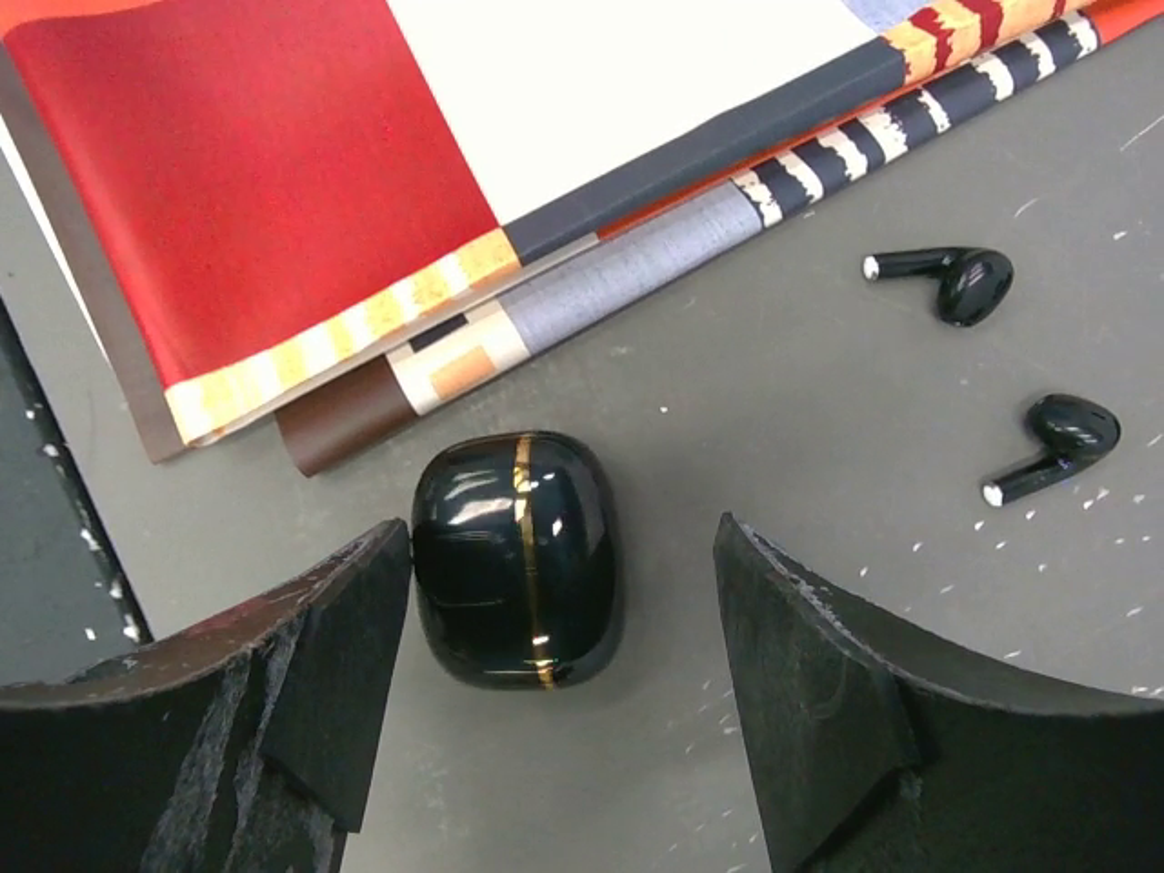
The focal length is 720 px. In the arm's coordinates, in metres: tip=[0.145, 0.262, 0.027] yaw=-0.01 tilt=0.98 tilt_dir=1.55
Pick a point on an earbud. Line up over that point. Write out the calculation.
Earbud: pixel (1077, 431)
Going straight down, the gripper lands at: (564, 539)
Offset right in the image ≈ 0.116 m
Offset up in the image ≈ 0.024 m
Image right, in the arm's axes = (cos(yaw), sin(yaw)) = (cos(-0.01), sin(-0.01)) = (1.000, -0.010)
Image up, in the arm's axes = (-sin(yaw), cos(yaw)) = (0.010, 1.000)
Move = offset right × image right + offset up × image up = 0.116 × (1.000, -0.010) + 0.024 × (0.010, 1.000) = (0.116, 0.023) m
Goal = tip + move = (0.145, 0.262) + (0.116, 0.023) = (0.261, 0.285) m
Distance to move = √(0.116² + 0.023²) = 0.118 m
Lined up before the move (within 0.02 m)? 0.118 ≥ 0.02, so no
